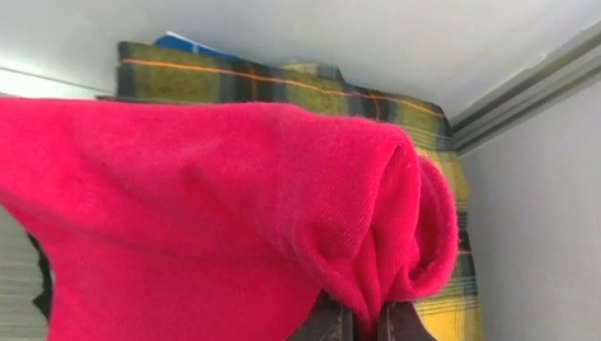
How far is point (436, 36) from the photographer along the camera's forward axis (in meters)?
0.453

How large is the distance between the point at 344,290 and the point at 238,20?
14.56 inches

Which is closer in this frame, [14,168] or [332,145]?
[332,145]

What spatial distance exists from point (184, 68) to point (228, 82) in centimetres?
2.9

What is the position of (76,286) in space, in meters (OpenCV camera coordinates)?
(-0.082, 0.044, 0.214)

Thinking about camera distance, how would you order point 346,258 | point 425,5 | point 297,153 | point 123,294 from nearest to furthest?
1. point 346,258
2. point 297,153
3. point 123,294
4. point 425,5

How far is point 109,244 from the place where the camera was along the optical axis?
20.9 cm

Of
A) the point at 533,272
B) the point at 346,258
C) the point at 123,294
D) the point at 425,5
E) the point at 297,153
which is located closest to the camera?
the point at 346,258

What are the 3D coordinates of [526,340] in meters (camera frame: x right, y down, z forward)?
(0.203, 0.152, 0.459)

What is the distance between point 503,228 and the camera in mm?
514

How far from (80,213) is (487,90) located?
1.390ft

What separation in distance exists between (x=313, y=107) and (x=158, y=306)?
247mm

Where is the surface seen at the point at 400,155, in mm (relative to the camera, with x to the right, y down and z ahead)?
(22, -3, 121)

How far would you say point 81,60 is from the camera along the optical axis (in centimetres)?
51.6

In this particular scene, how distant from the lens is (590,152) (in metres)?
0.432

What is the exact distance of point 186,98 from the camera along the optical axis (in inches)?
14.54

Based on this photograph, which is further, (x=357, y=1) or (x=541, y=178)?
(x=541, y=178)

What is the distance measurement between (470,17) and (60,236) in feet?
1.107

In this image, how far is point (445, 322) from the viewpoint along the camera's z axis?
43.8cm

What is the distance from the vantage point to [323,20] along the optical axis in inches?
17.51

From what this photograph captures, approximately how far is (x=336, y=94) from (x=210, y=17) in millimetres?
114

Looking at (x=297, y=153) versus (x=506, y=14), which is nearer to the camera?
(x=297, y=153)

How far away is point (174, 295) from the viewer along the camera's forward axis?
0.649ft
